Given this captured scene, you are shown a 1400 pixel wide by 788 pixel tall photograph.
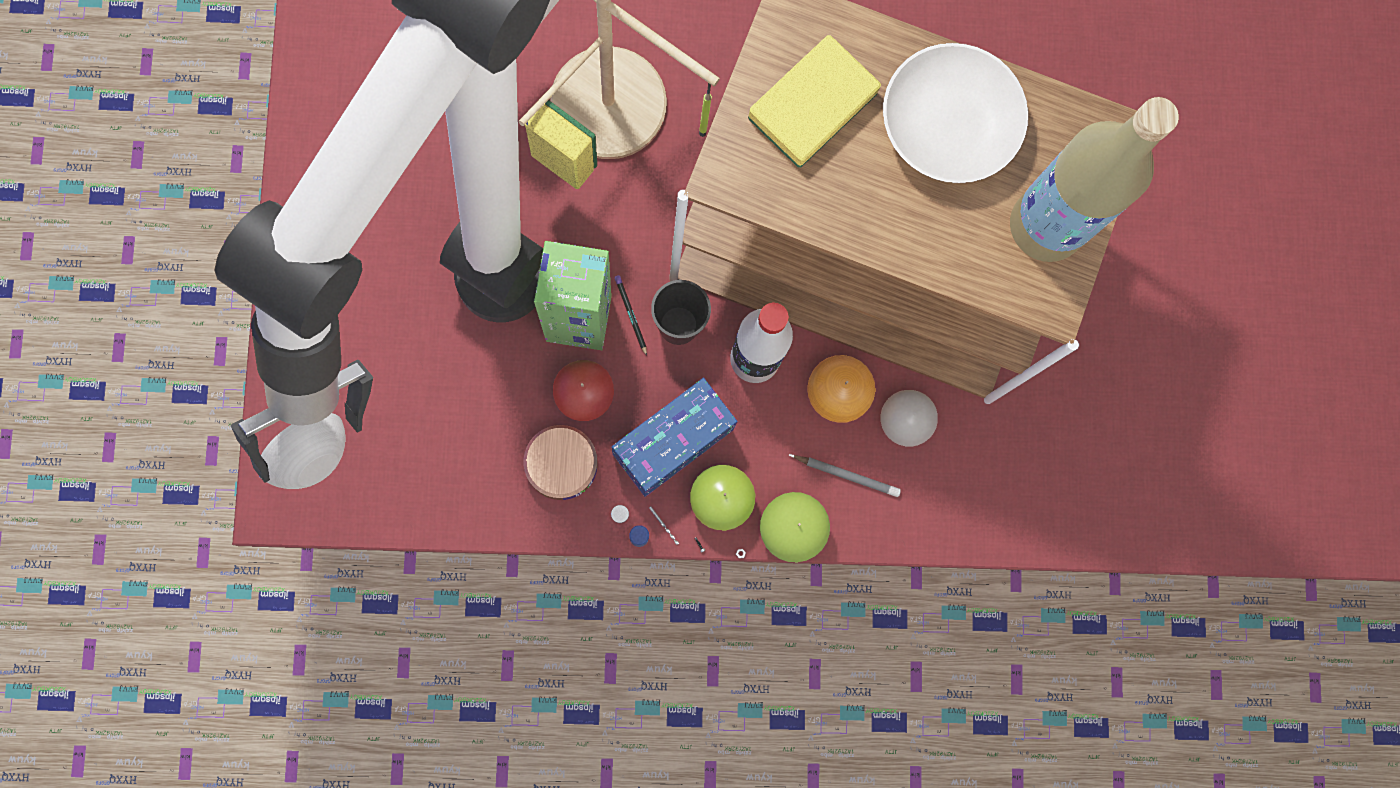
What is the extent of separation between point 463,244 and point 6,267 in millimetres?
1285

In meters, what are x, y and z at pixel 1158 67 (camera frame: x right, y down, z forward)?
(0.578, -0.411, 1.793)

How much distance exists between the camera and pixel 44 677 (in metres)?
2.331

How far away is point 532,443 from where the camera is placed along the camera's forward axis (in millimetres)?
1644

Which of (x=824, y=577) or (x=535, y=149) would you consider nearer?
(x=535, y=149)

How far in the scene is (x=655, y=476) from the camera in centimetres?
160.2

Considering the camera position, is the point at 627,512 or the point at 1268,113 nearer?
the point at 627,512

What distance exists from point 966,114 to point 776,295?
0.382 meters

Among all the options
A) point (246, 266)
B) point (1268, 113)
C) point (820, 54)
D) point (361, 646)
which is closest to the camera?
point (246, 266)

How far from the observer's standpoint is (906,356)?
67.24 inches

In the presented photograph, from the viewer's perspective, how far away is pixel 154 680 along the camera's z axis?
2.338m

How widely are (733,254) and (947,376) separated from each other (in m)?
0.331

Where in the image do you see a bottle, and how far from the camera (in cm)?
(1090, 182), 119.8 cm

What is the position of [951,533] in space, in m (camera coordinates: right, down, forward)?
(0.298, 0.165, 1.684)

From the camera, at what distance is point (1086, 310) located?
5.698 ft

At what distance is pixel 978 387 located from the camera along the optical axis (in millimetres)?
1706

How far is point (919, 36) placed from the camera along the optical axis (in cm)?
142.6

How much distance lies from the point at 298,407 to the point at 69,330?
1.335 m

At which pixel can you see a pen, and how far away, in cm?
(631, 313), 170.2 cm
